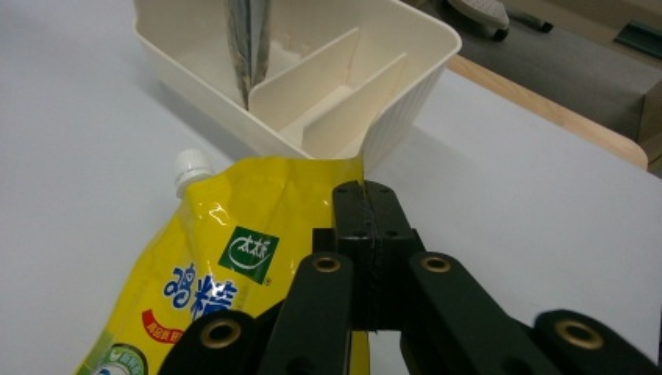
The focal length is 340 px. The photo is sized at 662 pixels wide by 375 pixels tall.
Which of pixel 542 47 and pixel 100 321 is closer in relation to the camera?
pixel 100 321

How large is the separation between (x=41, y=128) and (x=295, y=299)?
30.4 centimetres

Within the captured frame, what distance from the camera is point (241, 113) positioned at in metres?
0.232

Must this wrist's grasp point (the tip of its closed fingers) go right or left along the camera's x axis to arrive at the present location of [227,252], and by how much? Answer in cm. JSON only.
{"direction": "left", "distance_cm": 5.9}

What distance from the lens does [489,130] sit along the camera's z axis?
0.326 meters

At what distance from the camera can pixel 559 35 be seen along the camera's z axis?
67.97 inches

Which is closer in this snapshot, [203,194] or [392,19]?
[203,194]

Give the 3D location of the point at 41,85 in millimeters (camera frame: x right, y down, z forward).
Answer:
(-248, -87, 289)

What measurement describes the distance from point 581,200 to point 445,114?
0.139 m

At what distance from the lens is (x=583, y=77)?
1.523 m

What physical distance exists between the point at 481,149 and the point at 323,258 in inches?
11.03

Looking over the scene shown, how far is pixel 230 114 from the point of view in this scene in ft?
0.814

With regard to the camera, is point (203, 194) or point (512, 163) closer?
point (203, 194)

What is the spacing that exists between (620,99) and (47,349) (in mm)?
1955

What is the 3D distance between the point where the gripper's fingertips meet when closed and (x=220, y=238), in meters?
0.086

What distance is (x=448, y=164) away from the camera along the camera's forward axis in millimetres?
293

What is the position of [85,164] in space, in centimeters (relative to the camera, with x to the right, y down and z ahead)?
(-18.0, -1.6, 24.8)

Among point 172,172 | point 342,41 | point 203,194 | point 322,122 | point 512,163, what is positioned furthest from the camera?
point 512,163

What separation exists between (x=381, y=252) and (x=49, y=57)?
380 millimetres

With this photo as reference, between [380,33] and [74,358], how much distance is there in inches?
11.76

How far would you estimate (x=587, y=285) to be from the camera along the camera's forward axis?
9.55 inches

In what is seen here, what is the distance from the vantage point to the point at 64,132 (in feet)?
0.862

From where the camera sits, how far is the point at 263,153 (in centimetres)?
25.8

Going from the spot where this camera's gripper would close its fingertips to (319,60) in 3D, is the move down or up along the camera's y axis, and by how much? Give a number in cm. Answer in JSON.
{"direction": "up", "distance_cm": 10.6}

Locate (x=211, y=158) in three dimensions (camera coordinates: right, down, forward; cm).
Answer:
(-9.3, -2.2, 26.5)

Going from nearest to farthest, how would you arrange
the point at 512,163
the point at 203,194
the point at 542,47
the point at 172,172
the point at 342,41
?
the point at 203,194
the point at 172,172
the point at 342,41
the point at 512,163
the point at 542,47

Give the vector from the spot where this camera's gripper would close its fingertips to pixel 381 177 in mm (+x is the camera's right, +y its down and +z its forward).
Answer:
(33, -15, 164)
